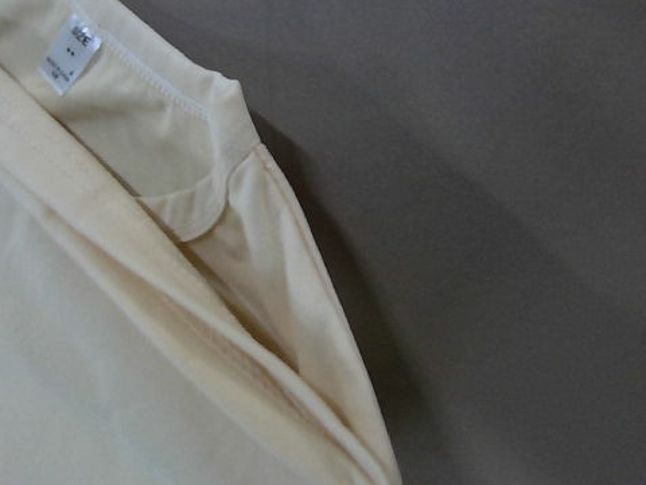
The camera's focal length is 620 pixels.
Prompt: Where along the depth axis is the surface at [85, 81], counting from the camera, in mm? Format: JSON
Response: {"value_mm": 230}

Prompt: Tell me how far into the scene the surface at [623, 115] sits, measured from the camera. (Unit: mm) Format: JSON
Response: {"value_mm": 174}

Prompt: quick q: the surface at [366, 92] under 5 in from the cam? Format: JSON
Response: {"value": false}

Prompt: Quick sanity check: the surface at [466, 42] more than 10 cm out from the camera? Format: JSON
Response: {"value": true}

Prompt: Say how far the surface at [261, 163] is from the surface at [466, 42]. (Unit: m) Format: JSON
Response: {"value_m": 0.074}

